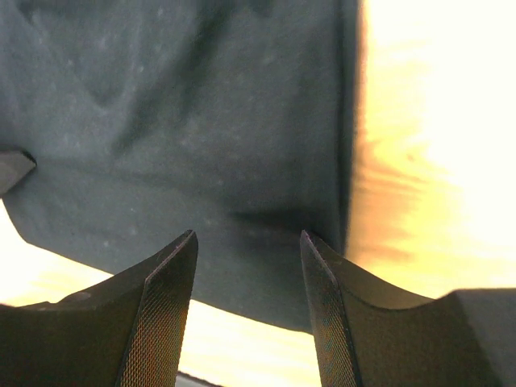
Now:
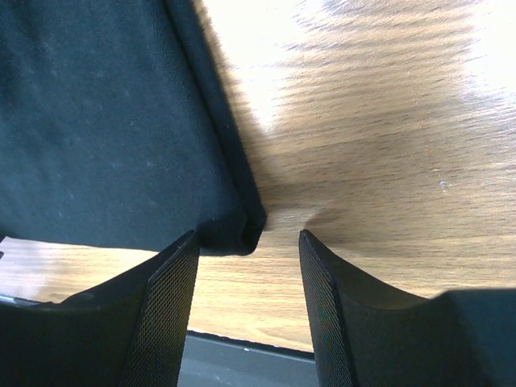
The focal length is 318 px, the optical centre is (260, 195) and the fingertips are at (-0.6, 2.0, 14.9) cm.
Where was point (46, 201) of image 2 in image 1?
[94, 227]
